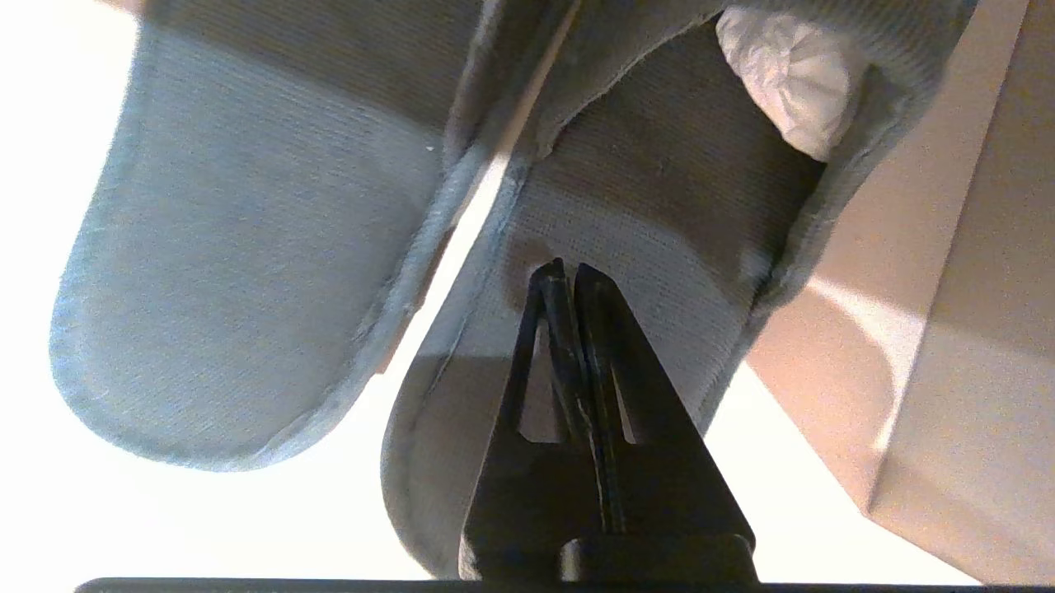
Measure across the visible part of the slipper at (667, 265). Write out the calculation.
Physical span: about 8.5 cm
Opposite edges: (512, 159), (760, 328)
Span in the image = sqrt((760 - 512)^2 + (328 - 159)^2) = 300 px
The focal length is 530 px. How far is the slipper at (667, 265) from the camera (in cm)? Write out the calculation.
Depth = focal length * physical span / span in the image = 530 * 8.5 / 300 = 15.0 cm
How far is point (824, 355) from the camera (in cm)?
17.0
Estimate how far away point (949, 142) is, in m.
0.166
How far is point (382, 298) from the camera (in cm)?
13.8
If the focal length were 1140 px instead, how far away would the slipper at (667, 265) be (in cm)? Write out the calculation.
Depth = focal length * physical span / span in the image = 1140 * 8.5 / 300 = 32.3 cm
